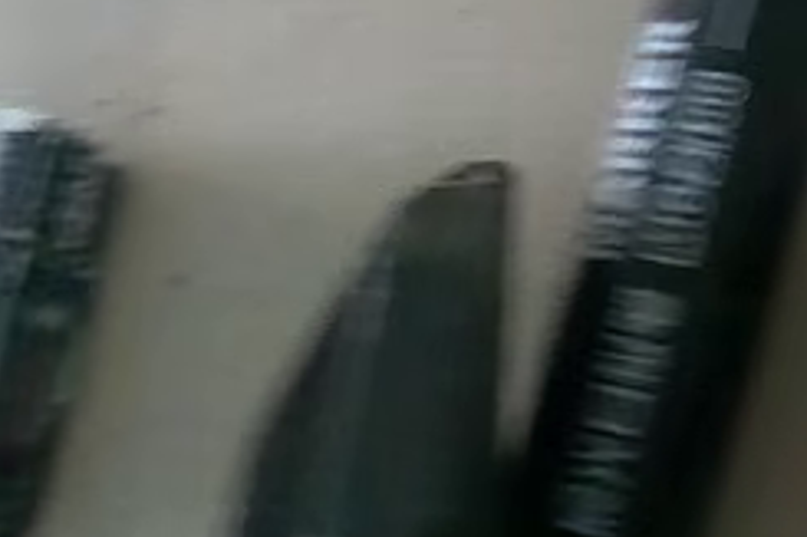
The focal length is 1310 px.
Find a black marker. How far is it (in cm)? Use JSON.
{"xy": [716, 130], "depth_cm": 12.7}
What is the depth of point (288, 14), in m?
0.151
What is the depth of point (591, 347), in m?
0.122
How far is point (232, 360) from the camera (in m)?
0.140
